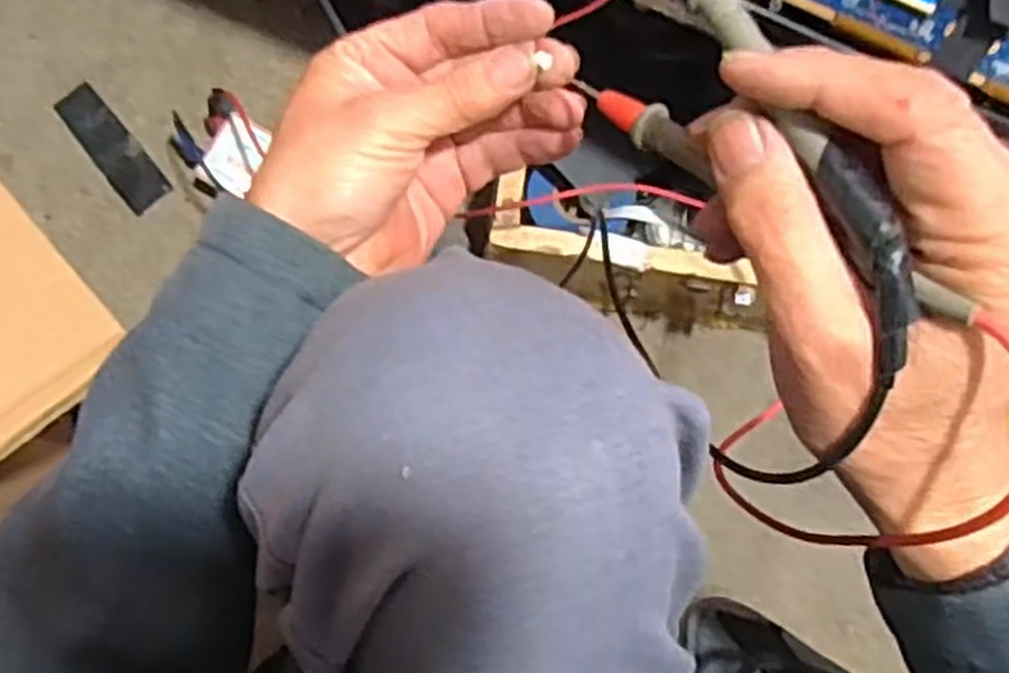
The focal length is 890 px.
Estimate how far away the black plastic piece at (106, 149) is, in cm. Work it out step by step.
Edge pixels: (68, 92), (156, 204)
True size ≈ 11.4 cm
Apparent size = √((156 - 68)² + (204 - 92)²) = 142 px
Depth = focal length · true size / apparent size = 890 · 11.4 / 142 = 71.5 cm
